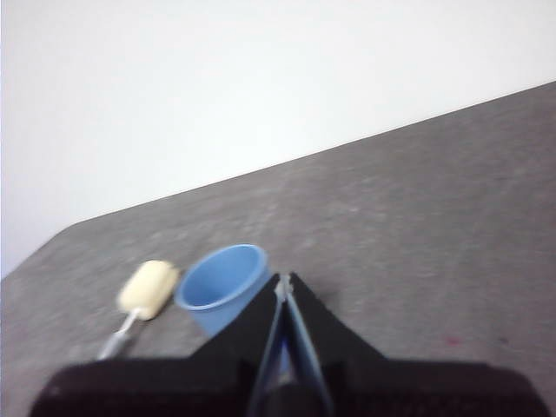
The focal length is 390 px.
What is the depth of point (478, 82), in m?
0.683
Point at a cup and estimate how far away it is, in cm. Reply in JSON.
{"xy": [223, 281], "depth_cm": 38.1}
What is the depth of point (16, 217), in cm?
107.5
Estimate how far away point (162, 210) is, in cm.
87.9
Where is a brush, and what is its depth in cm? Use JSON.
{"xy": [143, 296], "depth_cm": 52.0}
